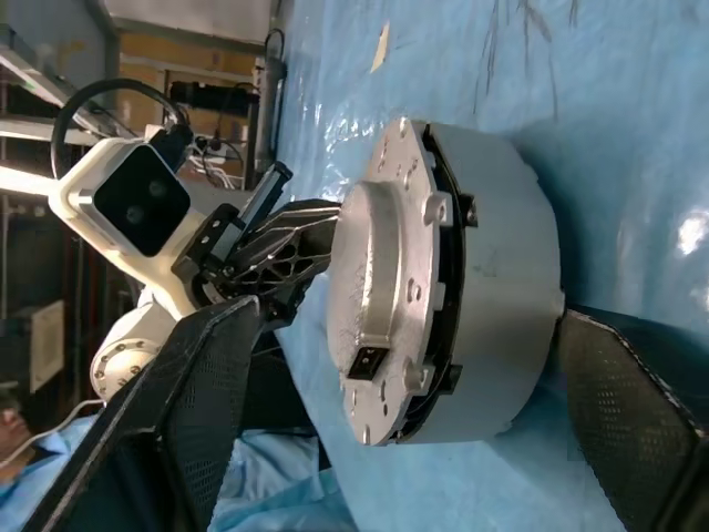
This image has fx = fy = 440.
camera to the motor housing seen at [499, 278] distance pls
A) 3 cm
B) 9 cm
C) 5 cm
B
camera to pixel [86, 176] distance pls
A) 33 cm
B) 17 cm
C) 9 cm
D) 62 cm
B
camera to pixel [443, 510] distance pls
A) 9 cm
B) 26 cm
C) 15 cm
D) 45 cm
C
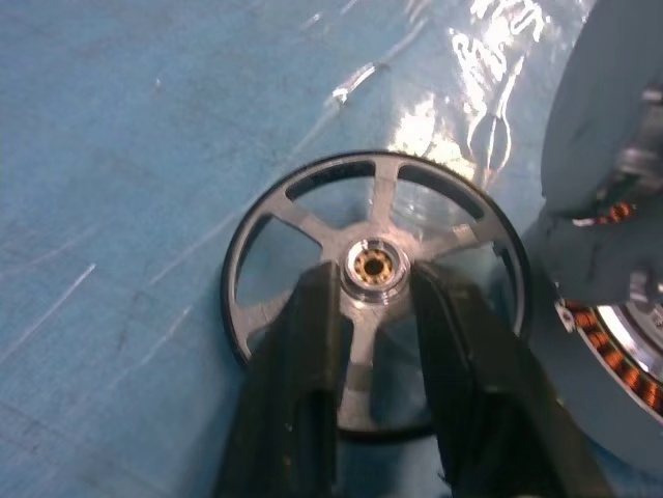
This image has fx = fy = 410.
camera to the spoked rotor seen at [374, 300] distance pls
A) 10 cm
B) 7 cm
A
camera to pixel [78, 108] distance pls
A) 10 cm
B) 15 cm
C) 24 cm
B
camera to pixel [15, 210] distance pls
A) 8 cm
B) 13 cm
B
